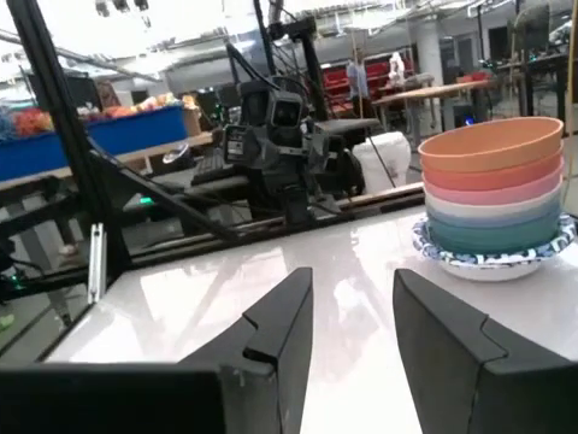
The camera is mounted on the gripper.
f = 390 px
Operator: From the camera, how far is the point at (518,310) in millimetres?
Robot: 374 mm
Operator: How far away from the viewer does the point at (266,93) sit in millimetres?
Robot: 601 mm
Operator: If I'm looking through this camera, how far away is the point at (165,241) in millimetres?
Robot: 825 mm
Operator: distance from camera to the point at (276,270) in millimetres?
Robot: 600 mm
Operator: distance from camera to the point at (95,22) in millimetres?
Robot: 4236 mm
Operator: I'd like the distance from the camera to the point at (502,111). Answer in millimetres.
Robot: 3572 mm
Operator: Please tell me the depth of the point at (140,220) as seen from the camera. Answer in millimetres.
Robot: 833 mm
